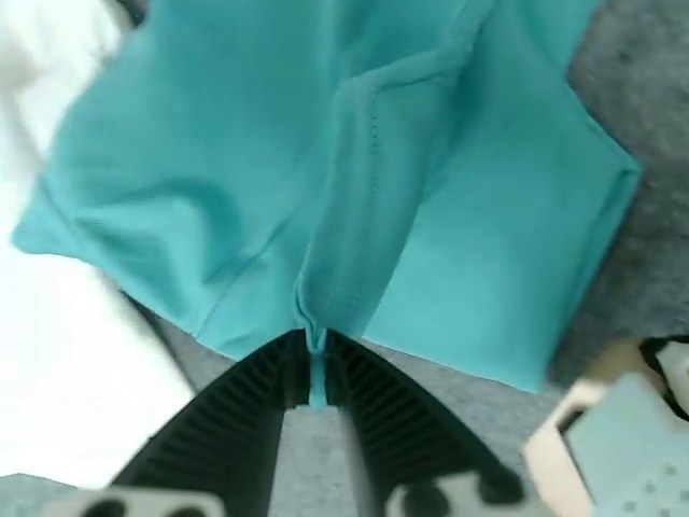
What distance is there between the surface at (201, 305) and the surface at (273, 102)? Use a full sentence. The vector from the surface at (201, 305) to the surface at (273, 102) has a length of 8.5 centimeters.
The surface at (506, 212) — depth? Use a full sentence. From the viewpoint of this photo, the surface at (506, 212) is 20.3 centimeters away.
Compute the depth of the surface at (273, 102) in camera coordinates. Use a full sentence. The estimated depth of the surface at (273, 102) from the camera is 18.8 centimeters.
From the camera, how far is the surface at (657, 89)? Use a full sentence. Seen from the camera, the surface at (657, 89) lies at a depth of 18.9 centimeters.
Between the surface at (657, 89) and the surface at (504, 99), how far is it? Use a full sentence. In the real scene, the surface at (504, 99) and the surface at (657, 89) are separated by 6.2 centimeters, point to point.
